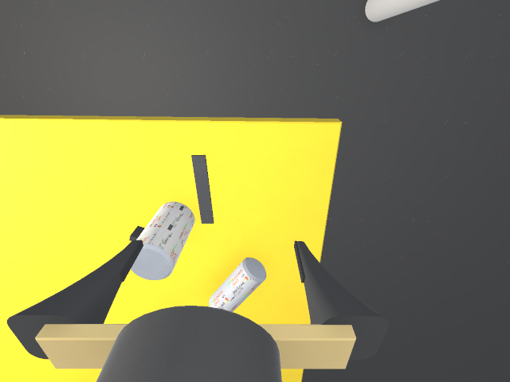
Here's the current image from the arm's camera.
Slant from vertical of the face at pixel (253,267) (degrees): 0 deg
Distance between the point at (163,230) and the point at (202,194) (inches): 3.6 inches
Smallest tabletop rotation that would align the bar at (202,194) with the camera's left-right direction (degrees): 88 deg
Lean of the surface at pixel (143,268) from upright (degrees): 90 deg
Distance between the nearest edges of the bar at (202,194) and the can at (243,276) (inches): 3.5 inches
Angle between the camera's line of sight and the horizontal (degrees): 63 deg
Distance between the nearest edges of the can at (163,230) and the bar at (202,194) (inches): 0.4 inches
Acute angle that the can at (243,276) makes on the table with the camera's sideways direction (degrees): 56 deg
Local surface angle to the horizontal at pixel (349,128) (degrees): 0 deg
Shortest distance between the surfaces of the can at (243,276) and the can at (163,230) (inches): 4.3 inches
